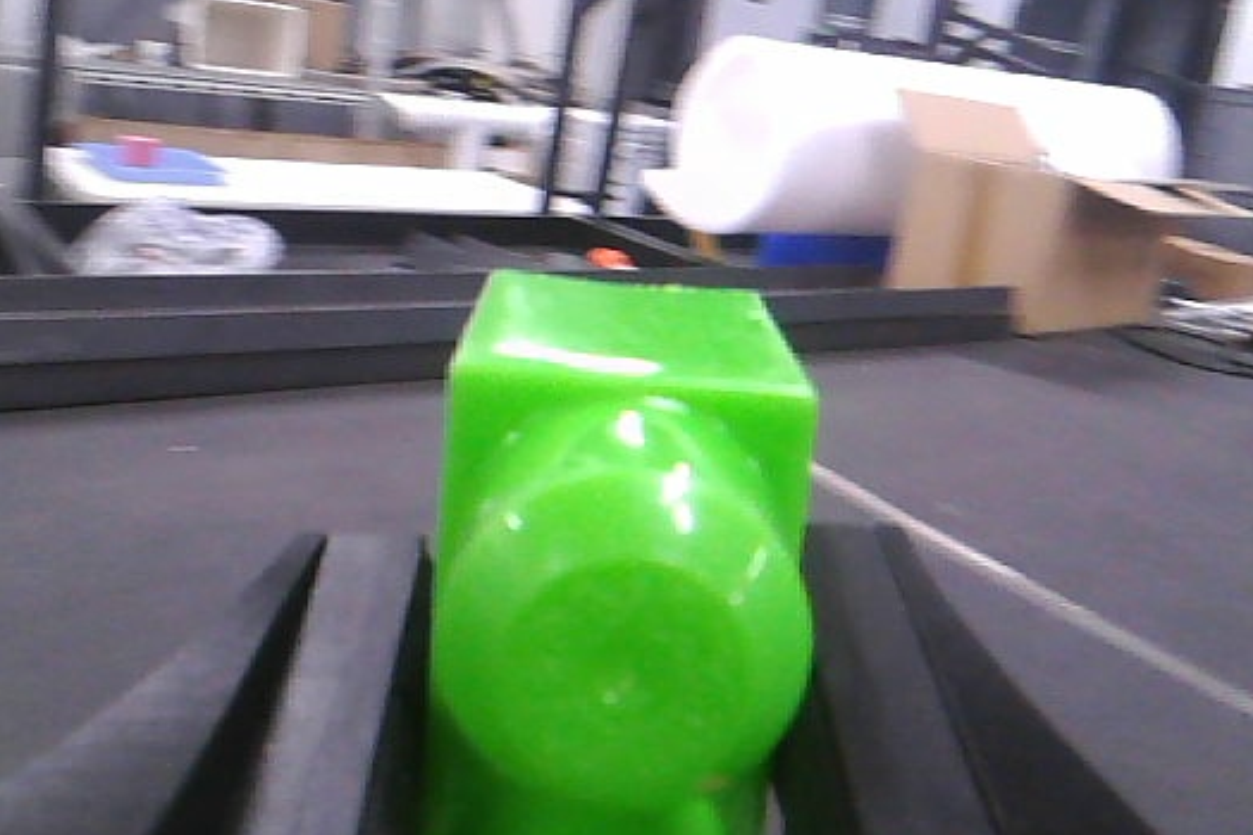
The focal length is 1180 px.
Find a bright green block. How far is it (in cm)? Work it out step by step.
Position in the image: (624, 633)
Endpoints: (435, 583), (802, 597)
Size in the image = √((802 − 435)² + (597 − 583)²) = 367 px
Physical size ≈ 3.3 cm
Distance = focal length × physical size / size in the image = 1180 × 3.3 / 367 = 10.6 cm
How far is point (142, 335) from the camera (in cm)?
101.6
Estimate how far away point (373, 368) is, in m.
1.139
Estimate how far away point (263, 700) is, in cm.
10.2
